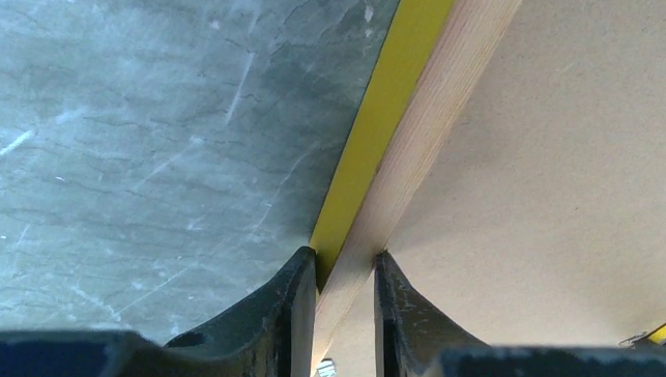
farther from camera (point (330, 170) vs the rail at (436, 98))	point (330, 170)
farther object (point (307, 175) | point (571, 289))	point (571, 289)
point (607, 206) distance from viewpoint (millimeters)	176
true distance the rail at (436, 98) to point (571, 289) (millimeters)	177
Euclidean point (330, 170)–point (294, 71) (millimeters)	36
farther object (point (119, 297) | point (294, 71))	point (119, 297)
